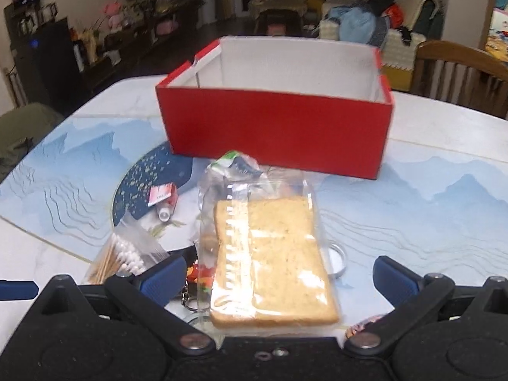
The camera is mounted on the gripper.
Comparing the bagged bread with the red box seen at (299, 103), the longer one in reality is the red box.
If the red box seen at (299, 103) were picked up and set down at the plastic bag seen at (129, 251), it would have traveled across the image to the left.
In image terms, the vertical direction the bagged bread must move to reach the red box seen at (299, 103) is up.
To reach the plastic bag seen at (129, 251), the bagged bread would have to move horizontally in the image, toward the left.
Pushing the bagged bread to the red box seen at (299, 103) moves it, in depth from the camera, farther
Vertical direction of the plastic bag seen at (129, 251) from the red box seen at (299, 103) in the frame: down
